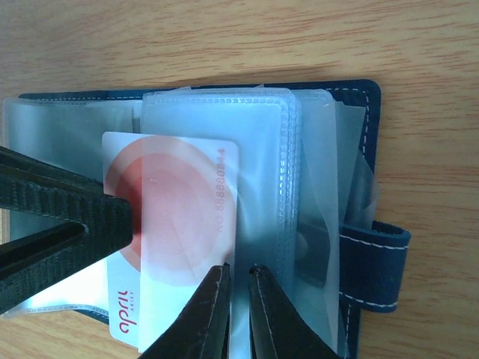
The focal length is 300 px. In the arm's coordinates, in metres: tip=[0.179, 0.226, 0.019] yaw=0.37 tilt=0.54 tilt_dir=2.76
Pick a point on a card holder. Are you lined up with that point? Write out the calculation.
Card holder: at (371, 254)
Going straight down, the gripper lands at: (239, 281)
Gap right in the image ≈ 0.038 m
Gap up in the image ≈ 0.015 m
Image right, in the arm's axes = (cos(yaw), sin(yaw)) = (cos(0.37), sin(0.37)) = (0.932, 0.362)
Image up, in the arm's axes = (-sin(yaw), cos(yaw)) = (-0.362, 0.932)
Move = gap right · image right + gap up · image up = 0.038 · (0.932, 0.362) + 0.015 · (-0.362, 0.932) = (0.030, 0.028) m
Target = tip + move = (0.179, 0.226) + (0.030, 0.028) = (0.209, 0.254) m
Distance to move = √(0.030² + 0.028²) = 0.041 m
Lined up (within 0.02 m)? 0.041 ≥ 0.02, so no
